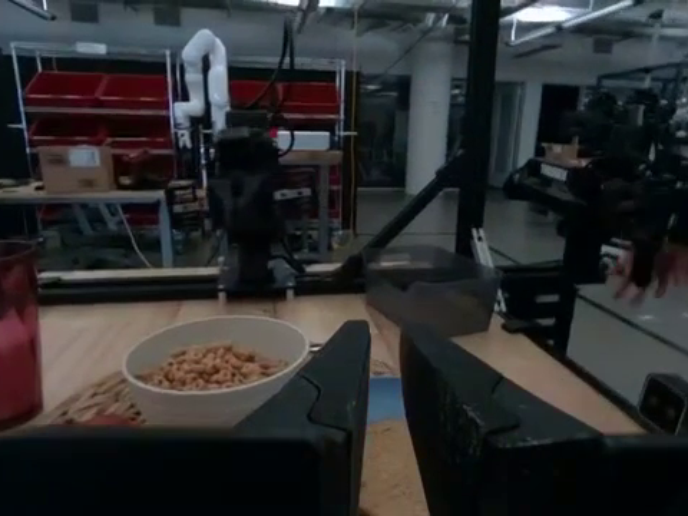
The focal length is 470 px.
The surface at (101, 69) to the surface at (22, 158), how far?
1.15 meters
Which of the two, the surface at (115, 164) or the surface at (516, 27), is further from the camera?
The surface at (516, 27)
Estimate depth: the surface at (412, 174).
5.48 meters
